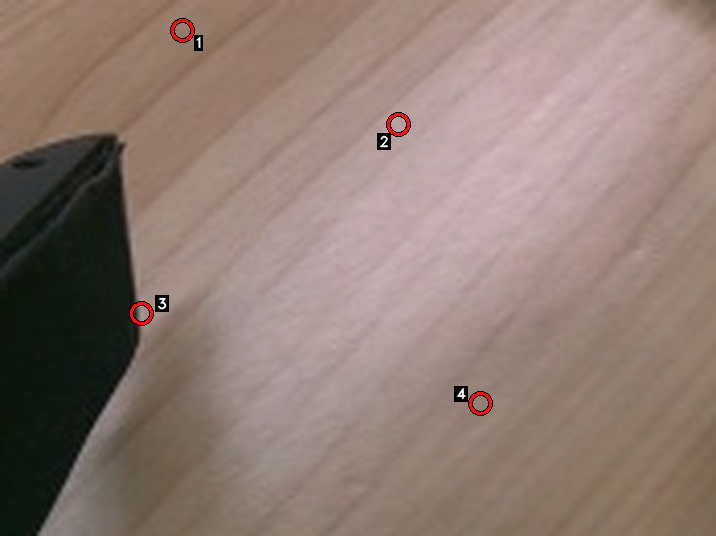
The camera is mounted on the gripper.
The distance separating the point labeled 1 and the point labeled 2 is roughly 4 centimetres.
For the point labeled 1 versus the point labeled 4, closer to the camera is the point labeled 4.
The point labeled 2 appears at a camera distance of 13 centimetres.
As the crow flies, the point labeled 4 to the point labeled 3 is 5 centimetres.
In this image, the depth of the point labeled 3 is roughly 12 centimetres.
